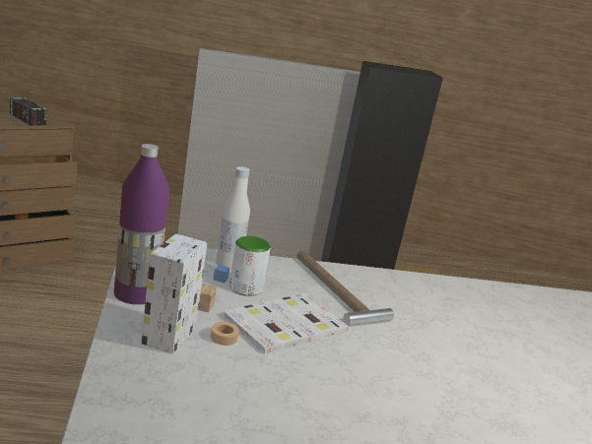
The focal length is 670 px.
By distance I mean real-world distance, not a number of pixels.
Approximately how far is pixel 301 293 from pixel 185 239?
0.350 metres

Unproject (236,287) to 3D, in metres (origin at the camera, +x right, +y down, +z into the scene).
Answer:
(-0.125, 0.139, 1.411)

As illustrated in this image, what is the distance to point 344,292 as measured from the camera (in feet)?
4.794

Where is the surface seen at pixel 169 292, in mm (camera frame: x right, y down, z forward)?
(-214, 120, 1130)

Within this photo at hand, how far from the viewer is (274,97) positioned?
285.7 centimetres

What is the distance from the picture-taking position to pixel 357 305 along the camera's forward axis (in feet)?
4.657

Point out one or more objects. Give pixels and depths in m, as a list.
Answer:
- box [172, 292]: 1.128 m
- can [249, 266]: 1.387 m
- hammer [346, 296]: 1.451 m
- book [285, 322]: 1.318 m

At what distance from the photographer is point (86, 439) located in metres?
0.936

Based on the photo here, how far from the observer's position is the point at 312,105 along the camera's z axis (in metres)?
2.890

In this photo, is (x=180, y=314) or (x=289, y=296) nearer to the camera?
(x=180, y=314)

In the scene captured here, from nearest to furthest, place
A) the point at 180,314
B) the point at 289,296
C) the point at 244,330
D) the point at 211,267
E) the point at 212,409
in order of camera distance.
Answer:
the point at 212,409
the point at 180,314
the point at 244,330
the point at 289,296
the point at 211,267

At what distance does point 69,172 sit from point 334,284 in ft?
5.472

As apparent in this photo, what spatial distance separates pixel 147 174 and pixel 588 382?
37.01 inches

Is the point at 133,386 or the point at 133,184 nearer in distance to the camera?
the point at 133,386

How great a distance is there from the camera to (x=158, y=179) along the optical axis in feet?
4.040

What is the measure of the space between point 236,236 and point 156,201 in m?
0.298

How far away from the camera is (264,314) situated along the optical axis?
52.43 inches

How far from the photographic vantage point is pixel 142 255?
4.144 ft
